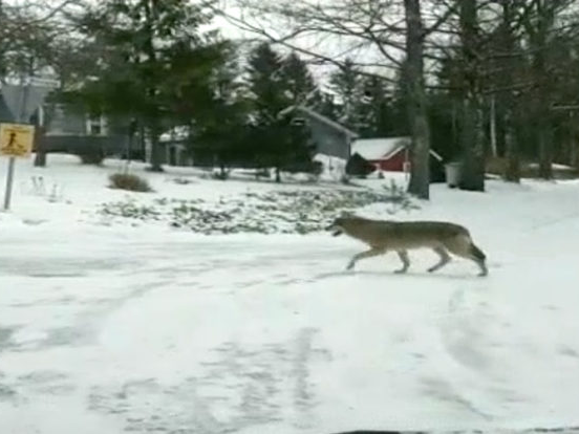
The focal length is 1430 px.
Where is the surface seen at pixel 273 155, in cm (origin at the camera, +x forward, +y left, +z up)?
(1871, 21, 80)

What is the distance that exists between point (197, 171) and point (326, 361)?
1355cm

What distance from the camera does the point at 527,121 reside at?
1851 centimetres

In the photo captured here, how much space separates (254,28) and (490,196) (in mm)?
3331

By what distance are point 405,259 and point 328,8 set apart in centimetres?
755

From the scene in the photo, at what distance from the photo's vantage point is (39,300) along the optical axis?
726cm

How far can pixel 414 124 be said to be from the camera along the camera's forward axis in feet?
55.9

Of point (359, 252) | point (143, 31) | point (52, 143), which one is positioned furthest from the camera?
point (52, 143)

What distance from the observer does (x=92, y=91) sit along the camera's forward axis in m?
3.73

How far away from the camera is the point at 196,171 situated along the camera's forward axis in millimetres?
18990

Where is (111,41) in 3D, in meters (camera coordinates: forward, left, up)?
(2.90, 0.36, 0.35)

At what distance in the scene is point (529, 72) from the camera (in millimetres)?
16110

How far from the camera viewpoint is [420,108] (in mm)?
16656

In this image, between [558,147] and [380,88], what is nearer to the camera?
[380,88]

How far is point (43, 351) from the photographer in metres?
5.66

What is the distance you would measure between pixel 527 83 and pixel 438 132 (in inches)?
103

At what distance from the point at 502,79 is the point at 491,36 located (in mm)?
976

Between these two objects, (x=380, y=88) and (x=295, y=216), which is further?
(x=380, y=88)

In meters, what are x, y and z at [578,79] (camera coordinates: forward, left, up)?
(14.68, -3.00, 1.43)

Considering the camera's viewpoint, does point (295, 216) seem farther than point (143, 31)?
Yes

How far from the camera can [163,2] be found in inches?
214

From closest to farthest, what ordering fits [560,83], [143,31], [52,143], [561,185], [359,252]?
[143,31] → [359,252] → [52,143] → [560,83] → [561,185]

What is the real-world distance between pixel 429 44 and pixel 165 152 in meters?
5.35
